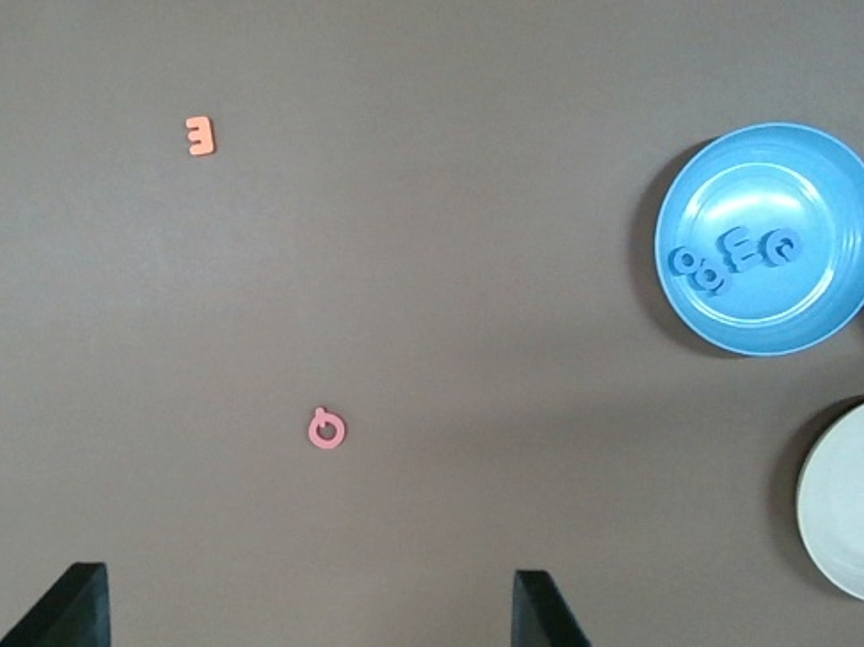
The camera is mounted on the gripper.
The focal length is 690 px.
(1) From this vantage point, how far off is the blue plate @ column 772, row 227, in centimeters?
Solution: 59.9 centimetres
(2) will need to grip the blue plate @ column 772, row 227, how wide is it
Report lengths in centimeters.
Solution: 19.5 centimetres
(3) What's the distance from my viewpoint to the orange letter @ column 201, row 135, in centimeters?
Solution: 60.0 centimetres
